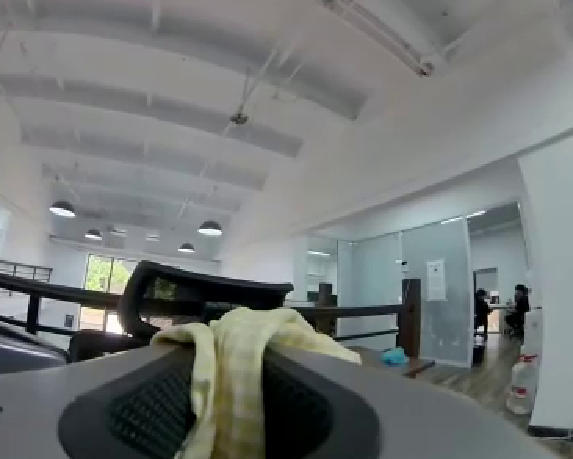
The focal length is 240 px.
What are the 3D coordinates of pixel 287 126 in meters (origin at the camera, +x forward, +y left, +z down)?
(3.795, -0.057, -1.714)

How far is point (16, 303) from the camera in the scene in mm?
2625

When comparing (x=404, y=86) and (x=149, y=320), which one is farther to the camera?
(x=404, y=86)

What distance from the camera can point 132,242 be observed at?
18.164 ft

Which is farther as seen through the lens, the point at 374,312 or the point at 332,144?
the point at 332,144

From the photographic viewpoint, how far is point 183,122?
131.43 inches

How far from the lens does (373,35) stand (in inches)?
77.22

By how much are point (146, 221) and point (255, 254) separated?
321.7 cm

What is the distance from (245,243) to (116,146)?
3.73m

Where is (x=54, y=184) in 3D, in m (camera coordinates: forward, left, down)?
(4.073, 5.726, -1.166)

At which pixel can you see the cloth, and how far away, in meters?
(221,433), 0.080 meters

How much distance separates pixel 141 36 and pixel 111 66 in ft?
2.61

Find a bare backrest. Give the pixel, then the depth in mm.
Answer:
(196, 292), 359 mm

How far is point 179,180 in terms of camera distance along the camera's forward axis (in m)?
4.87

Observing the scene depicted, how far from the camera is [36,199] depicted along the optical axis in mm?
3842

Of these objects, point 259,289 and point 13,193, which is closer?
point 259,289

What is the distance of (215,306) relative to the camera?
13.55 inches

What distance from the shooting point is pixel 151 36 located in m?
1.93

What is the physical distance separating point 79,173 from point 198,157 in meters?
2.96
